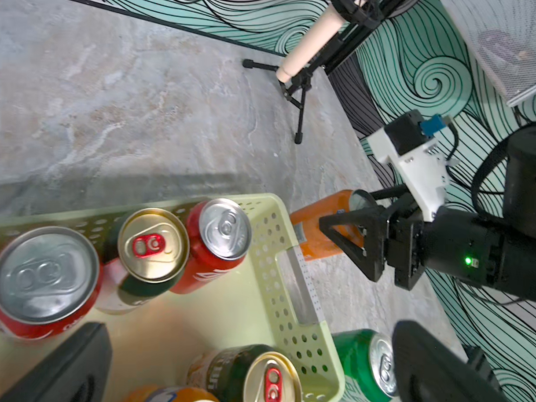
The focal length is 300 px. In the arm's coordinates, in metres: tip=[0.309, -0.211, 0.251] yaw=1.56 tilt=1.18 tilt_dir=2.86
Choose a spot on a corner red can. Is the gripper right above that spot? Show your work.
Corner red can: pixel (39, 287)
Spot straight below the gripper: (101, 376)
Error right in the image: about -0.065 m
Error up in the image: about 0.034 m
Image right, in the arm's axes = (cos(yaw), sin(yaw)) = (cos(1.56), sin(1.56)) = (0.011, 1.000)
Image up, in the arm's axes = (-sin(yaw), cos(yaw)) = (-1.000, 0.011)
Move = error right * image right + error up * image up = -0.065 * (0.011, 1.000) + 0.034 * (-1.000, 0.011) = (-0.035, -0.065) m
New position = tip + move = (0.309, -0.211) + (-0.035, -0.065) = (0.274, -0.276) m
Distance to move = sqrt((-0.035)^2 + (-0.065)^2) = 0.074 m
Lined up (within 0.02 m)? 0.074 >= 0.02, so no
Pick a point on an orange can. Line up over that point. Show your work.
Orange can: pixel (318, 246)
Spot straight below the gripper: (101, 376)
Error right in the image: about 0.203 m
Error up in the image: about 0.128 m
Image right, in the arm's axes = (cos(yaw), sin(yaw)) = (cos(1.56), sin(1.56)) = (0.011, 1.000)
Image up, in the arm's axes = (-sin(yaw), cos(yaw)) = (-1.000, 0.011)
Move = error right * image right + error up * image up = 0.203 * (0.011, 1.000) + 0.128 * (-1.000, 0.011) = (-0.126, 0.204) m
New position = tip + move = (0.309, -0.211) + (-0.126, 0.204) = (0.183, -0.007) m
Distance to move = sqrt((-0.126)^2 + 0.204^2) = 0.240 m
Already lined up (within 0.02 m)? 0.240 >= 0.02, so no
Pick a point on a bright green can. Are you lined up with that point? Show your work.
Bright green can: pixel (365, 347)
Spot straight below the gripper: (101, 376)
Error right in the image: about 0.229 m
Error up in the image: about 0.024 m
Image right, in the arm's axes = (cos(yaw), sin(yaw)) = (cos(1.56), sin(1.56)) = (0.011, 1.000)
Image up, in the arm's axes = (-sin(yaw), cos(yaw)) = (-1.000, 0.011)
Move = error right * image right + error up * image up = 0.229 * (0.011, 1.000) + 0.024 * (-1.000, 0.011) = (-0.021, 0.229) m
New position = tip + move = (0.309, -0.211) + (-0.021, 0.229) = (0.288, 0.018) m
Distance to move = sqrt((-0.021)^2 + 0.229^2) = 0.230 m
Lined up (within 0.02 m)? 0.230 >= 0.02, so no
